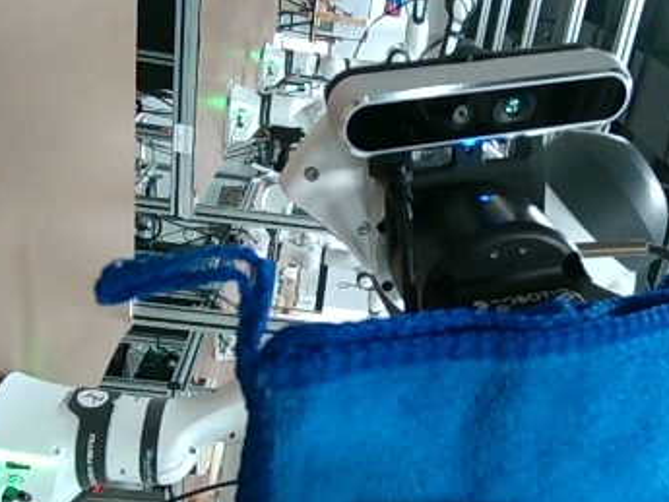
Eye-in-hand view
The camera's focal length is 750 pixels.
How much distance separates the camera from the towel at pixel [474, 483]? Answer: approx. 5.7 inches
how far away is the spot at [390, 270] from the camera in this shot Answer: approx. 11.6 inches
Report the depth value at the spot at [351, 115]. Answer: approx. 10.2 inches
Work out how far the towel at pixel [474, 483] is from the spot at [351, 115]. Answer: approx. 5.8 inches
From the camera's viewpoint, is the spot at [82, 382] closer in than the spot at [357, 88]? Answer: no
